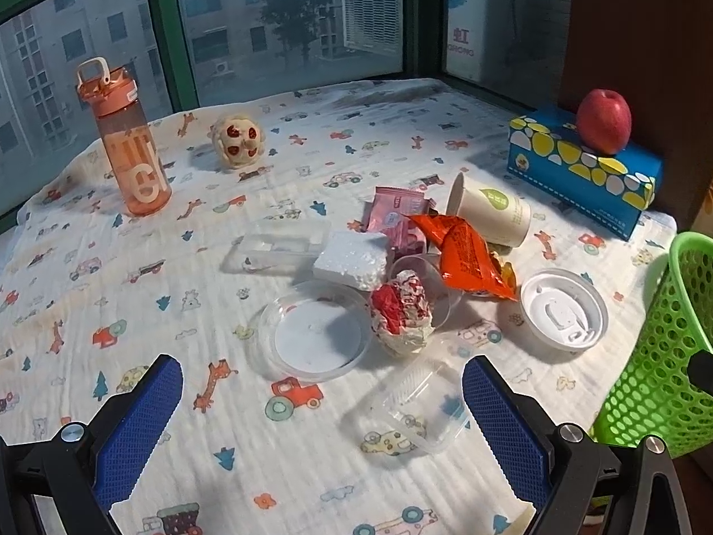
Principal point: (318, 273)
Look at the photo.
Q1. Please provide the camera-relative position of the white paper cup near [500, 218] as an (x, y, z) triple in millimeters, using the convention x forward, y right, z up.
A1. (315, 178, 42)

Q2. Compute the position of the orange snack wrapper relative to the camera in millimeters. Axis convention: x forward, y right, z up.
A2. (253, 113, -4)

